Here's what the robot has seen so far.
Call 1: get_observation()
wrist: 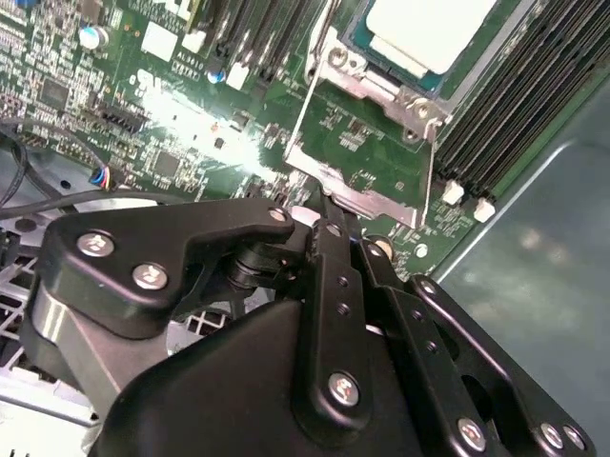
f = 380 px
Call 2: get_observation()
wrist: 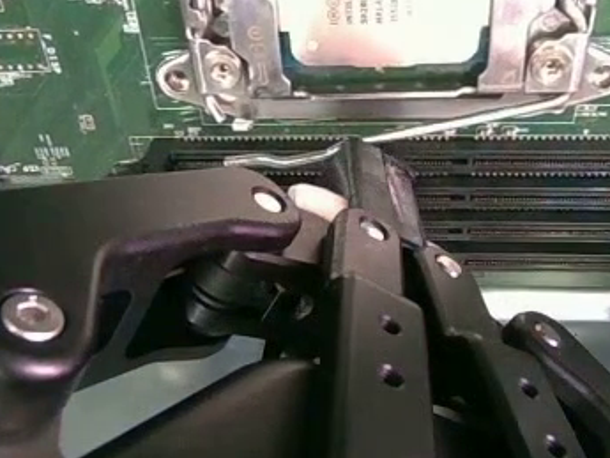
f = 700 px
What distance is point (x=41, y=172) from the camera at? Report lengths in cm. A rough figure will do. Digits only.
19
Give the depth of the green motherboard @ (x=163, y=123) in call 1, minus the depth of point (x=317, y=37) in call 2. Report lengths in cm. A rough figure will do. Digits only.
4
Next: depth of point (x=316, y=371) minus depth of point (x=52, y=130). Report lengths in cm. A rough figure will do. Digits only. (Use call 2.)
-9
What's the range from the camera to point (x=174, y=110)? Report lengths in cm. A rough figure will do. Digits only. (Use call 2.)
17
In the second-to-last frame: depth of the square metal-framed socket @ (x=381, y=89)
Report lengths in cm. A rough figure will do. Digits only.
17
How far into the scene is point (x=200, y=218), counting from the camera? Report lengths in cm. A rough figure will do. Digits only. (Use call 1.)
9
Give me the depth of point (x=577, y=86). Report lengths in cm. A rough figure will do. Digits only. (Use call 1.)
18
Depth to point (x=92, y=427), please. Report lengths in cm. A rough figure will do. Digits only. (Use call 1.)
17
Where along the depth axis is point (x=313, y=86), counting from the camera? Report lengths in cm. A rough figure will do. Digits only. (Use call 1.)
17
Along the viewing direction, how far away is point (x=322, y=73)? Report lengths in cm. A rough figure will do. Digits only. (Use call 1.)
17
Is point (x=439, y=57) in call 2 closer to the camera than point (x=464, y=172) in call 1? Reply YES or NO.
YES.
